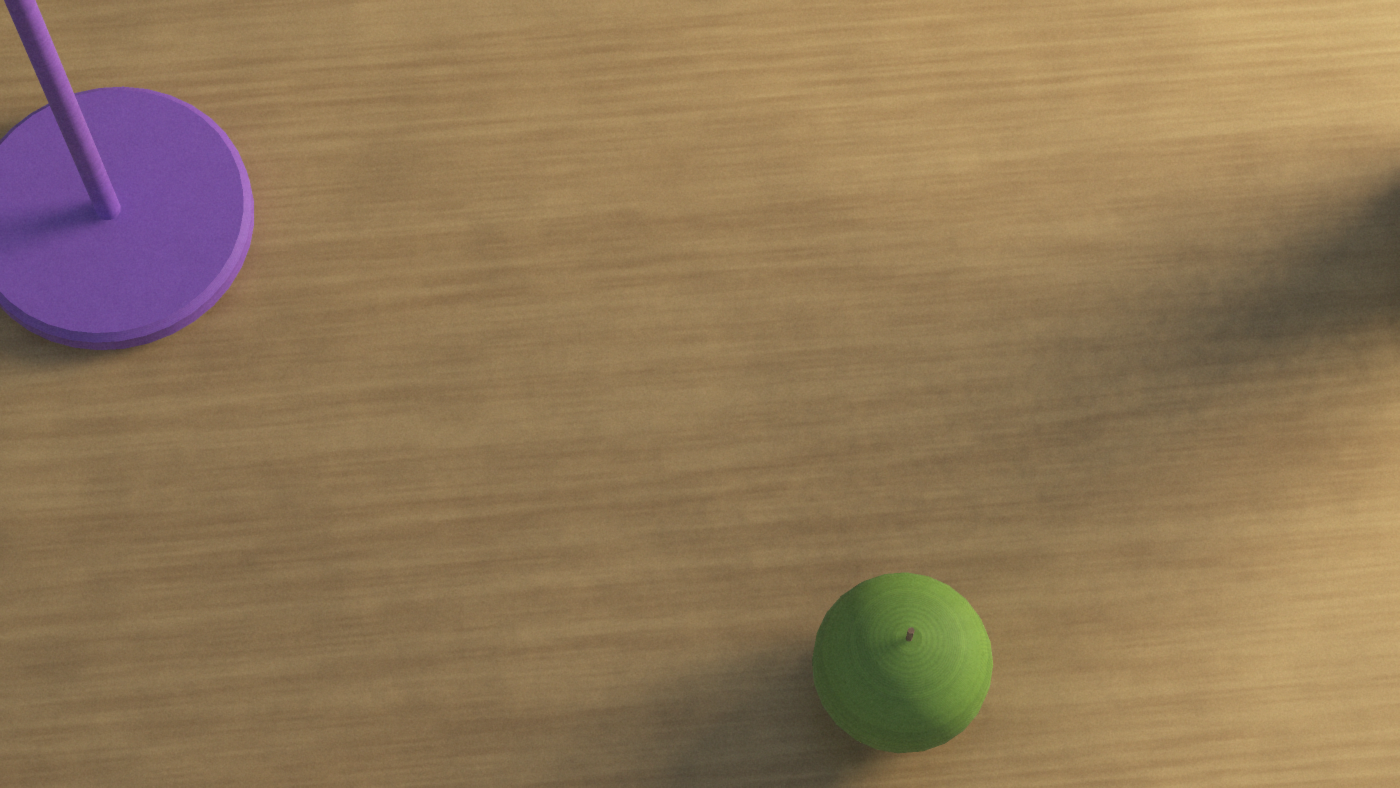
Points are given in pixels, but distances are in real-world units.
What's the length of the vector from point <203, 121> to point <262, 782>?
around 0.286 m
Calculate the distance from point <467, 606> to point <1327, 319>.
around 0.379 m
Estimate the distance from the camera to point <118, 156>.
around 1.172 m
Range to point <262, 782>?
around 1.086 m
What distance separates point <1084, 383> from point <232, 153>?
around 0.371 m
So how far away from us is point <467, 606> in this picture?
around 1.114 m
